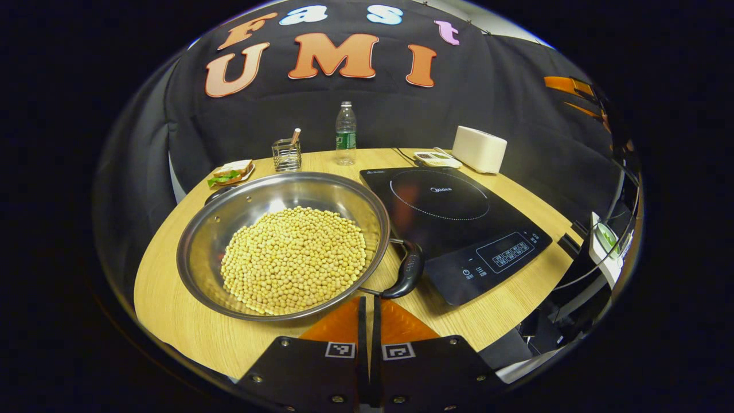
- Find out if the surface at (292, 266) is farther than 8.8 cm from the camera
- Yes
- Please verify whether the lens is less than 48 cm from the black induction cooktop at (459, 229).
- Yes
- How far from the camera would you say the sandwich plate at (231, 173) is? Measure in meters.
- Approx. 0.426 m
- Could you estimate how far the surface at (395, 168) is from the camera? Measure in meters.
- Approx. 0.426 m
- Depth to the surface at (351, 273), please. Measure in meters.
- Approx. 0.186 m
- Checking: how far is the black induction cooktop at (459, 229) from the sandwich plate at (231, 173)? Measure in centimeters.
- Approx. 58.4 cm
